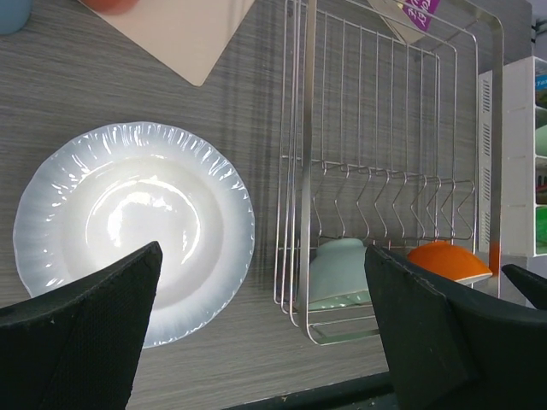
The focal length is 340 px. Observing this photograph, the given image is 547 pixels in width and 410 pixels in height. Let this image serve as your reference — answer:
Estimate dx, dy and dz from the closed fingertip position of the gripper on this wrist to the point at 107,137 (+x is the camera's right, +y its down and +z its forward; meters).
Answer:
(-0.144, -0.079, 0.145)

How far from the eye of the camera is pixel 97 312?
9.0cm

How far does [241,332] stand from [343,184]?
233mm

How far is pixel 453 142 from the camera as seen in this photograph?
1.886 ft

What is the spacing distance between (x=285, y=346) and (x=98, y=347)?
359mm

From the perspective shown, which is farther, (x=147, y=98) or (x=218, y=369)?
(x=218, y=369)

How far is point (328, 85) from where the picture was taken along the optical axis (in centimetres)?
45.4

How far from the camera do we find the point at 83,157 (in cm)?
28.7

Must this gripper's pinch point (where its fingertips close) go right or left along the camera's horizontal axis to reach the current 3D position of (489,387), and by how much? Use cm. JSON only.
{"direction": "right", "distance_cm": 4.9}

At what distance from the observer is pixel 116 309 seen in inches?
3.99

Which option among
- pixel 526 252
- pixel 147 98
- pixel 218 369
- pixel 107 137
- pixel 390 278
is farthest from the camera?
pixel 526 252

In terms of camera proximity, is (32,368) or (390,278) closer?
(32,368)

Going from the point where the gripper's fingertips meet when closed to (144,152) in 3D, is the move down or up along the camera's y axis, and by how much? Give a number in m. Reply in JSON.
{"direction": "up", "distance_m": 0.070}

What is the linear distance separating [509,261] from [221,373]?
1.940 feet

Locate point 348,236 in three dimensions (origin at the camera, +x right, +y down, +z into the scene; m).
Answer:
(0.103, 0.041, 0.466)

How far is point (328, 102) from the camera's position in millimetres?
454

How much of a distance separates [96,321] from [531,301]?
325 millimetres

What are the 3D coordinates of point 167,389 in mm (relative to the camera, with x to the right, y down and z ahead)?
(-113, 194, 351)

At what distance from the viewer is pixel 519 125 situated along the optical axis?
0.547 m

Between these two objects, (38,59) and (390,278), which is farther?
(38,59)

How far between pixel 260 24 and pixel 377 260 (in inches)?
14.69

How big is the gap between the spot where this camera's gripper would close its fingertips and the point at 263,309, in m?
0.277

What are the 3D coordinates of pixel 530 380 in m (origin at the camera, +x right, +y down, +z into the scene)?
(0.047, 0.032, 0.060)

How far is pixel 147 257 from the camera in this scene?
0.421 ft

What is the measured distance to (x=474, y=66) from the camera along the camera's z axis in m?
0.610

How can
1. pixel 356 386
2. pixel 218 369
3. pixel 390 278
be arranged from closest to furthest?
pixel 390 278
pixel 218 369
pixel 356 386

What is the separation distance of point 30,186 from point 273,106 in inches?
10.52
